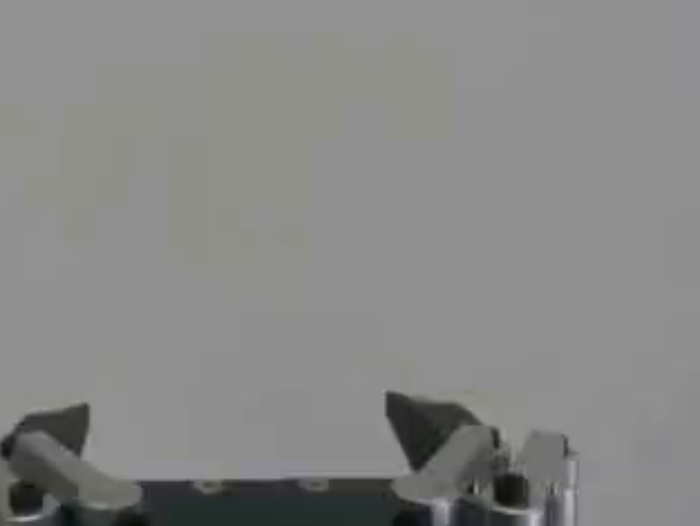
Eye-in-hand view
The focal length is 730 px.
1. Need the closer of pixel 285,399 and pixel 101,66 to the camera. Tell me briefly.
Pixel 285,399, by the look of it.
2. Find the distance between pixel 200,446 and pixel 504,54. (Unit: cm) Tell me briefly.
About 34.8 cm.
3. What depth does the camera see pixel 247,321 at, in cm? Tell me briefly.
About 53.3 cm.
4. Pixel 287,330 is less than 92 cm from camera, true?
Yes
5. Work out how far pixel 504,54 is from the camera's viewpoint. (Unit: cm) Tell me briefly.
52.2 cm, roughly.
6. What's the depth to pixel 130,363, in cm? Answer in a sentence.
I'd estimate 54.8 cm.
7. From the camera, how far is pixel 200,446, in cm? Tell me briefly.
Close to 52.6 cm.
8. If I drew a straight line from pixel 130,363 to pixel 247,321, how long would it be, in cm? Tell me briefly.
approx 10.1 cm
